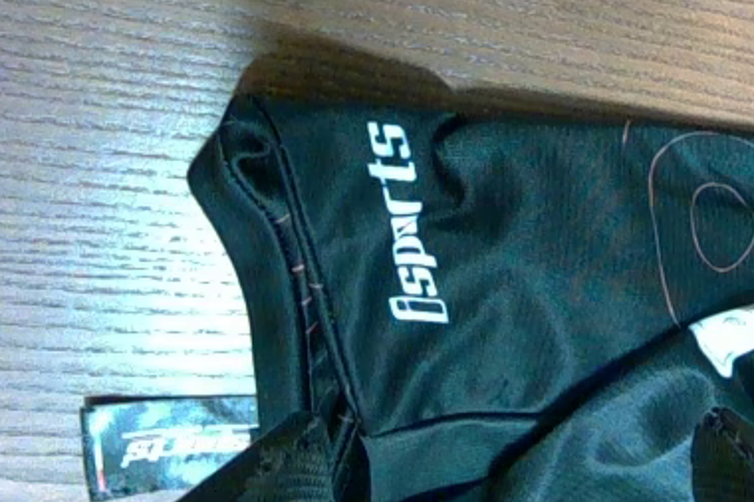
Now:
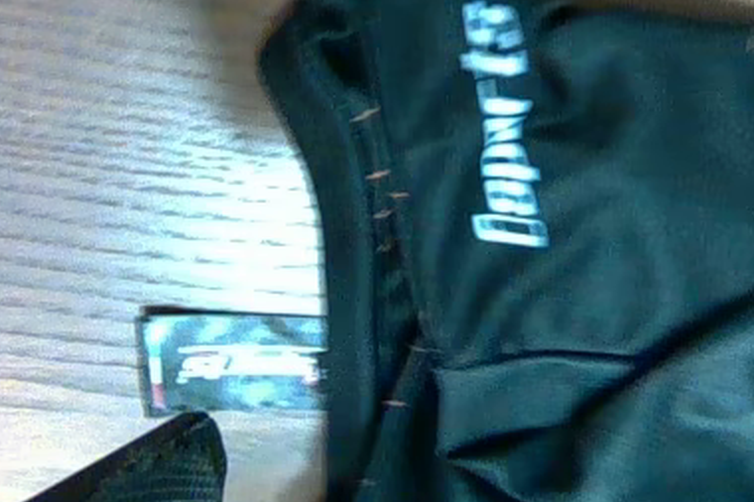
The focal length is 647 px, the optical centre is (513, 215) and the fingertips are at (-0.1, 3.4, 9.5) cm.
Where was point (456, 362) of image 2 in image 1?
[380, 429]
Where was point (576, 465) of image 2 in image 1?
out of view
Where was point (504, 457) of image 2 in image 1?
out of view
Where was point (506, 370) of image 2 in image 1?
[427, 433]
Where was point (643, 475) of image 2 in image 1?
out of view
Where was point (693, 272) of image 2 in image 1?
[585, 336]
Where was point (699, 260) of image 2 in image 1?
[590, 325]
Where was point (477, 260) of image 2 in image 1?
[391, 338]
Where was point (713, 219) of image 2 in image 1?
[600, 289]
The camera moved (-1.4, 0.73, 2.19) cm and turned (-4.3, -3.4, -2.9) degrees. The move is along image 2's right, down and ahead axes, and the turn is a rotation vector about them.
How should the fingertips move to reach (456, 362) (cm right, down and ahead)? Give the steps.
Match in image 1: (380, 429)
Lens distortion: small
Without the rotation = (380, 429) rotated by (4.3, 3.4, 2.9) degrees = (413, 369)
Parallax in x = 413 - 456 = -43 px
Pixels from centre = 413 - 513 = -100 px
Depth = (focal length × move right - pixels from centre × move ahead) / parallax = (647 × (-1.4) - (-100) × 2.19) / (-43) = (-905.8 - (-219)) / (-43) = -686.8 / (-43) = 16.0 cm
Right of the camera = (x - centre x) × depth / focal length = (456 - 513) × 16.0 / 647 = -1.4 cm
Down from the camera = (y - centre y) × depth / focal length = (362 - 215) × 16.0 / 647 = 3.6 cm
Offset = (right, down, depth) - fingertips = (-1.4, 3.6, 16.0) - (-0.1, 3.4, 9.5) = (-1.3, 0.2, 6.5) cm
Between the fingers? no
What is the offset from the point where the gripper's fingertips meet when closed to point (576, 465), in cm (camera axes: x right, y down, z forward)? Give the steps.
Match in image 1: out of view, so can't triangulate
Estimated depth ≈ 17.3 cm
Right of the camera = (x - centre x) × depth / focal length = (576 - 513) × 17.3 / 647 = 1.7 cm
Down from the camera = (y - centre y) × depth / focal length = (465 - 215) × 17.3 / 647 = 6.7 cm
Offset = (right, down, depth) - fingertips = (1.7, 6.7, 17.3) - (-0.1, 3.4, 9.5) = (1.8, 3.3, 7.8) cm
Between the fingers? no
